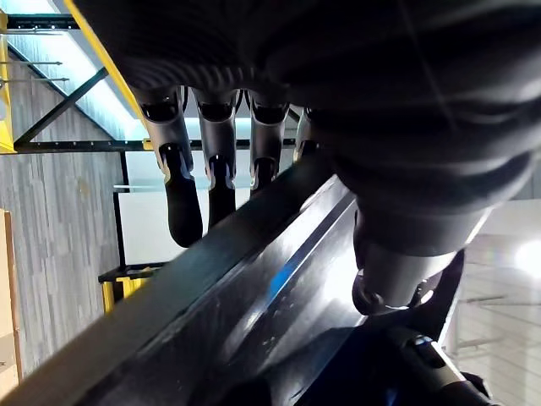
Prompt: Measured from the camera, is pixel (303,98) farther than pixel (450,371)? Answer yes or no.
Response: no

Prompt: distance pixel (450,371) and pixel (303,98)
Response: approx. 12.4 centimeters

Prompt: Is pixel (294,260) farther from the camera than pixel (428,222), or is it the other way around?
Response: pixel (294,260)

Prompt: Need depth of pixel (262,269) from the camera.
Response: approx. 9.2 centimeters

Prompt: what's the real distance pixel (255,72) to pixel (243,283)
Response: approx. 6.5 centimeters

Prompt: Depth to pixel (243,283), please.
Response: approx. 8.5 centimeters

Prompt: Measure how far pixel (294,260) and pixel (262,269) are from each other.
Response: approx. 2.3 centimeters

